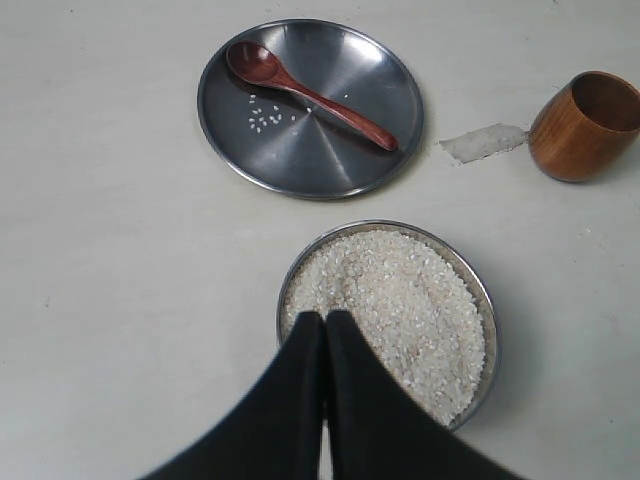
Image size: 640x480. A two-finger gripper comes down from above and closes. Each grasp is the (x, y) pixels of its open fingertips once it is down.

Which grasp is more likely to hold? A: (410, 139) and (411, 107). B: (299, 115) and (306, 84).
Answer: B

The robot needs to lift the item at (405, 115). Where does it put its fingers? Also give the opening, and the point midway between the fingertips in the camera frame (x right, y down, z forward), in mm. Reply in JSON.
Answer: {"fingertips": [[309, 128], [311, 82]], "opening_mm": 55, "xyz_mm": [-7, -103, 451]}

